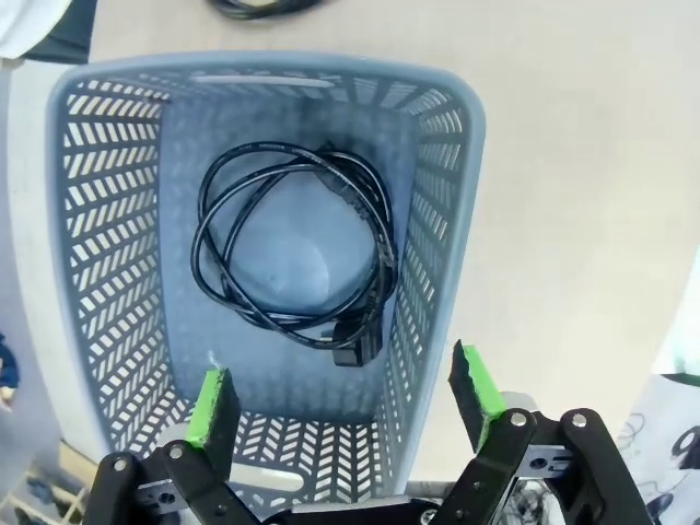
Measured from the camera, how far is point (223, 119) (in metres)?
0.274

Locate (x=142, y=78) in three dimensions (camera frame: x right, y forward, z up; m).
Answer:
(-0.112, 0.176, 0.102)

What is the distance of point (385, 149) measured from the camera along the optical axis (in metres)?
0.278

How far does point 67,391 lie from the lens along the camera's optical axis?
4.963 feet

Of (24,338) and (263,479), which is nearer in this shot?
(263,479)

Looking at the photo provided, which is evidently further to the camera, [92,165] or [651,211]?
[651,211]

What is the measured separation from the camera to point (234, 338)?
338 millimetres

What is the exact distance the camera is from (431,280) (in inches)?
8.24

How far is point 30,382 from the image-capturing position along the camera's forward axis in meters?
1.528

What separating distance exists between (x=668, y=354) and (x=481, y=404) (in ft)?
2.000

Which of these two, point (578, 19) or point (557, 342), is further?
point (557, 342)

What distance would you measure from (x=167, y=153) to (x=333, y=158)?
0.133 meters

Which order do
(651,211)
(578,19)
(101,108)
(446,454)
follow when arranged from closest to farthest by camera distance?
1. (101,108)
2. (578,19)
3. (651,211)
4. (446,454)

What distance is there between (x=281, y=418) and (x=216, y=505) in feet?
1.002

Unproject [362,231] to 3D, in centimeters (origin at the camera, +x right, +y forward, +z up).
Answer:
(0.9, 30.0, 2.8)

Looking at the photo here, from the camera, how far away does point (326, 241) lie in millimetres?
304

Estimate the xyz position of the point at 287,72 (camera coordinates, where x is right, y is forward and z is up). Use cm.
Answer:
(-3.0, 16.9, 9.2)

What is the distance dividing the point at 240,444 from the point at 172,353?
0.350ft

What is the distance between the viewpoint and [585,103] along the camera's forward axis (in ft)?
0.849

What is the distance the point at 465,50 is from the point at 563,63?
8.2 cm

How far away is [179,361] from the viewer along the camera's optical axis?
0.349 meters

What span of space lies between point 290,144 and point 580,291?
27.2 cm

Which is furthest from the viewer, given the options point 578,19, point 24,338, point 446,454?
point 24,338
